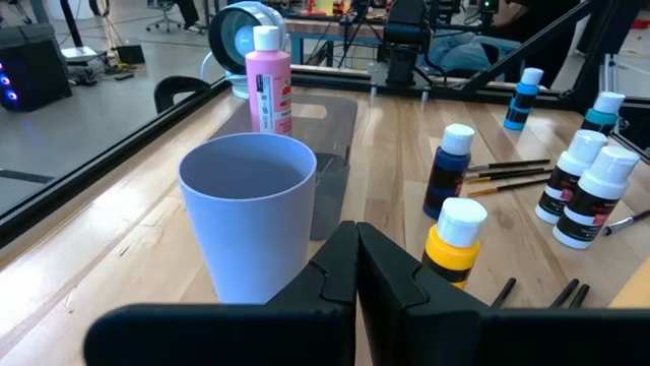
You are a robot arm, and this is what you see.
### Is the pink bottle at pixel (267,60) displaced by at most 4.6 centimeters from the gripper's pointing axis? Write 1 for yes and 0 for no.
0

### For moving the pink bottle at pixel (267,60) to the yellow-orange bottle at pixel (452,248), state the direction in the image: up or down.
Down.

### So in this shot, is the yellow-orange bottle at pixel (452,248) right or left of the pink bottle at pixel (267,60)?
Right.

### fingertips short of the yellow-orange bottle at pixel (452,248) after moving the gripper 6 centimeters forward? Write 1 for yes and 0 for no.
1

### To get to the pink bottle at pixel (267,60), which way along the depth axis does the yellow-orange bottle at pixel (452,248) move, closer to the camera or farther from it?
Farther.

